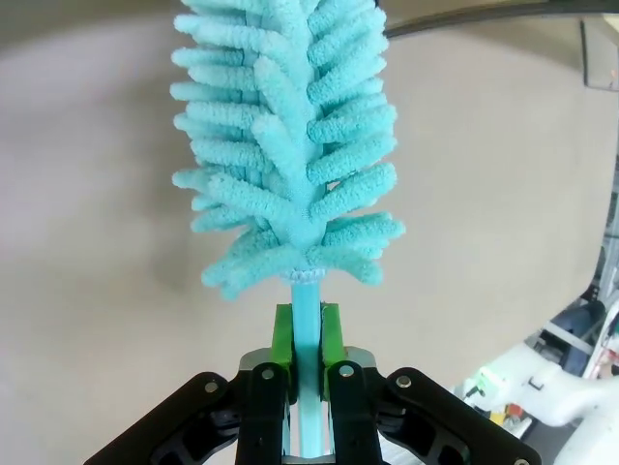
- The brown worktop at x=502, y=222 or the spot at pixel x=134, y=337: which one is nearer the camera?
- The spot at pixel x=134, y=337, by the look of it.
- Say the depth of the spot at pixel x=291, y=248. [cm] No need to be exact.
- The camera is 10 centimeters from the spot at pixel x=291, y=248.
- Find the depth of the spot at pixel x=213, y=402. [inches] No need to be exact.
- Roughly 3 inches.
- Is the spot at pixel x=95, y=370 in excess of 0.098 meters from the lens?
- Yes
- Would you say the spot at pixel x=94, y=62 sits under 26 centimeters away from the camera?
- Yes
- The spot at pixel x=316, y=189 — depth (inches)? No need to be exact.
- 4 inches.
